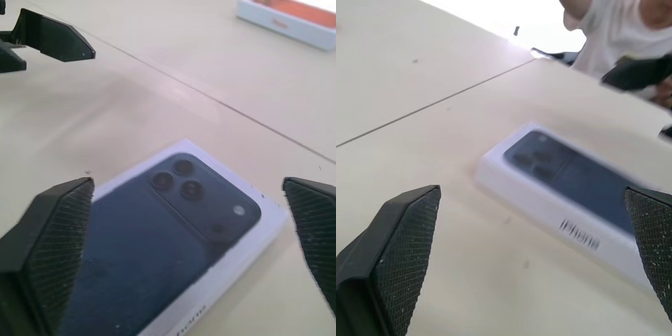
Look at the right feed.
Query: Please verify whether the lens is less than 9 cm from the box at (x=564, y=189).
Result: No
Query: If I'm looking through this camera, how far away is the white shirt at (x=640, y=29)? Answer in centimetres. Digits only.
Result: 88.1
Query: What's the camera's distance to the surface at (x=509, y=201)? Answer in centimetres. Digits only.
Result: 21.6
Query: Depth ordering question: the surface at (x=423, y=238) in front of the surface at (x=568, y=242) relative to the camera?
Result: Yes
Query: Camera distance of the surface at (x=563, y=205)? Answer in centimetres. Digits only.
Result: 19.8
Query: Give me the depth of the surface at (x=532, y=200). Answer in centimetres. Digits only.
Result: 20.6
Query: What's the range from the camera to the surface at (x=664, y=232)? Answer in centimetres. Digits only.
Result: 7.7
Query: how far between the white shirt at (x=640, y=29) and the box at (x=564, y=189)
Answer in centimetres. Digits only.
Result: 90.8
